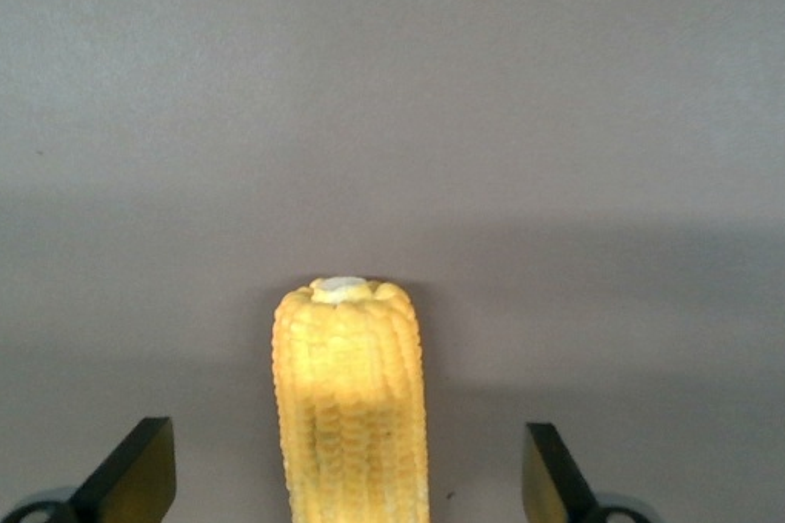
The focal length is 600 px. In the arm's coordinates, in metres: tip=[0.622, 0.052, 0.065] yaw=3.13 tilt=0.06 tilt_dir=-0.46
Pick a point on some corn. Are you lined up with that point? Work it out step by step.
Corn: at (347, 336)
Going straight down, the gripper lands at: (362, 400)
Gap right in the image ≈ -0.005 m
Gap up in the image ≈ 0.021 m
Image right, in the arm's axes = (cos(yaw), sin(yaw)) = (cos(3.13), sin(3.13)) = (-1.000, 0.012)
Image up, in the arm's axes = (-sin(yaw), cos(yaw)) = (-0.012, -1.000)
Move = gap right × image right + gap up × image up = -0.005 × (-1.000, 0.012) + 0.021 × (-0.012, -1.000) = (0.005, -0.021) m
Target = tip + move = (0.622, 0.052) + (0.005, -0.021) = (0.627, 0.031) m
Distance to move = √(0.005² + (-0.021)²) = 0.022 m
Lined up (within 0.02 m)? 0.022 ≥ 0.02, so no
